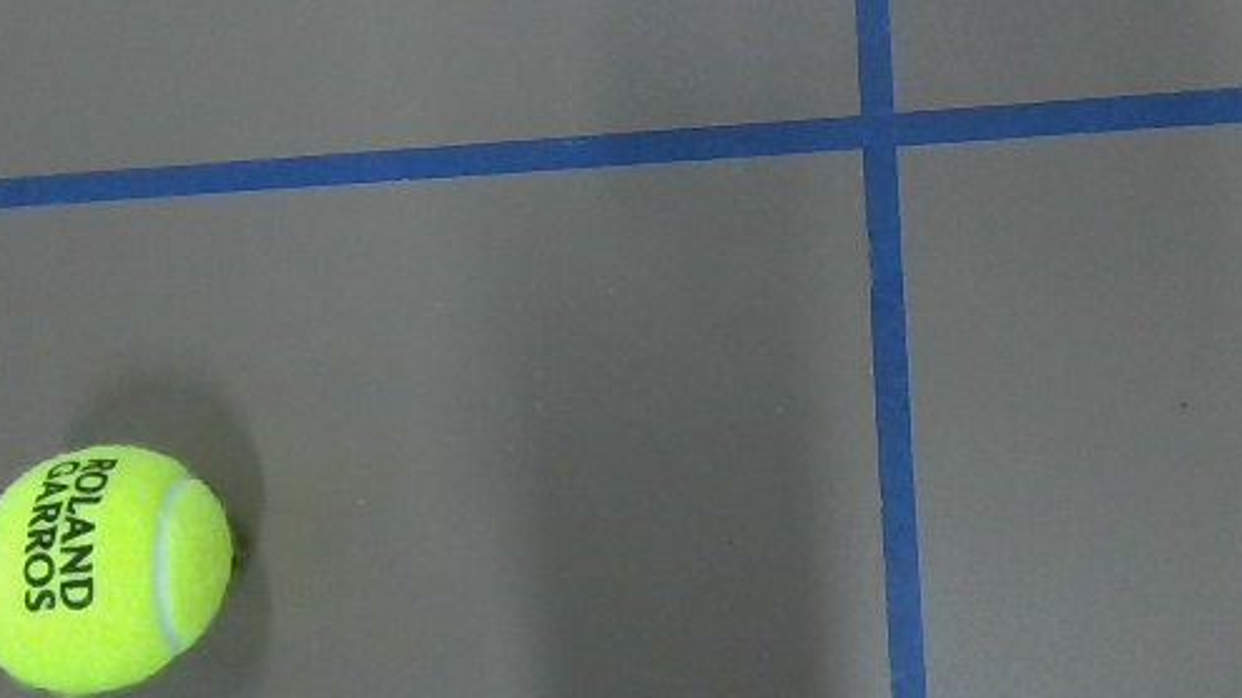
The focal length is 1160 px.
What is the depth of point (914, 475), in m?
0.342
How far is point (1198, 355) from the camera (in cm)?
33.2
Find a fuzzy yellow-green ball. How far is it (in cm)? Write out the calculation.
Pixel: (99, 561)
Edge pixels: (11, 485), (178, 652)
Apparent span = sqrt((178 - 11)**2 + (652 - 485)**2) = 236 px
Real span ~ 6.6 cm
Depth = focal length * real span / apparent span = 1160 * 6.6 / 236 = 32.4 cm
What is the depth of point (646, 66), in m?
0.359
